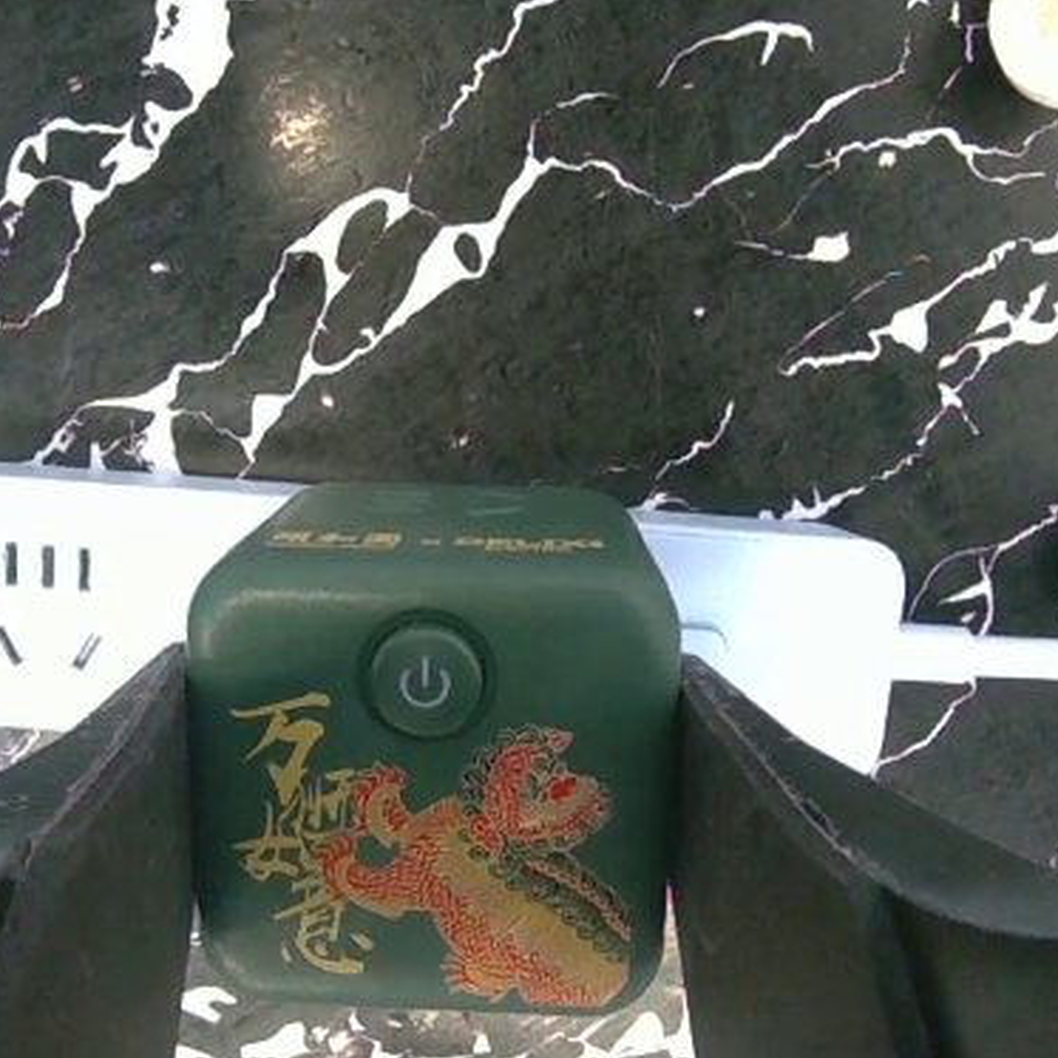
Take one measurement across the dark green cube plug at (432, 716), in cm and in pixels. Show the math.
Physical span ≈ 6.5 cm
Endpoints: (427, 1006), (437, 490)
Span in pixels = √((437 - 427)² + (1006 - 490)²) = 516 px
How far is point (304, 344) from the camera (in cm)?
20.7
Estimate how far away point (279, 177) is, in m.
0.201
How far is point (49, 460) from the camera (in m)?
0.212
